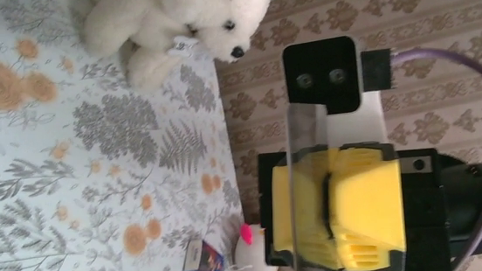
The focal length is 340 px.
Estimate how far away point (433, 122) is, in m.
0.710
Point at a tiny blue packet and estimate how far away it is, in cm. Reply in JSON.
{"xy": [203, 261], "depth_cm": 52.3}
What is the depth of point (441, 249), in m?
0.169
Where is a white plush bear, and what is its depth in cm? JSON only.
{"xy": [175, 10], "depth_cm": 38.9}
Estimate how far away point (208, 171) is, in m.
0.649
